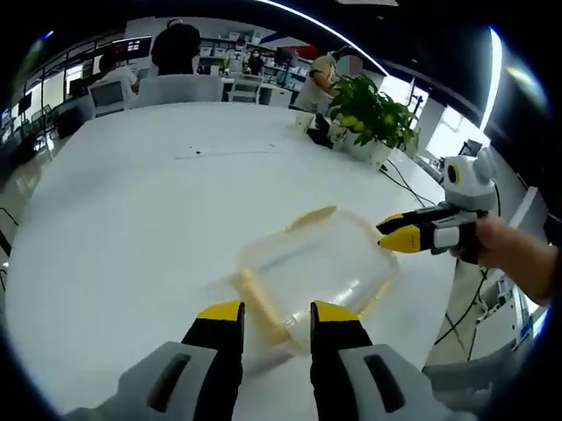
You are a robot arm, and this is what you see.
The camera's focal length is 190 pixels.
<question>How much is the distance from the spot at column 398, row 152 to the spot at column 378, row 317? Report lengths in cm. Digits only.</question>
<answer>157.9</answer>
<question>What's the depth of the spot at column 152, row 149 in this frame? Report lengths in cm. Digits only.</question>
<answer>34.2</answer>
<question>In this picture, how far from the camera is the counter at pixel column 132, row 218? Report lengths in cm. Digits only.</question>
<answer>20.8</answer>
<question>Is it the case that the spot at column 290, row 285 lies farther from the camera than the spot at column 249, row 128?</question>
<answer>no</answer>
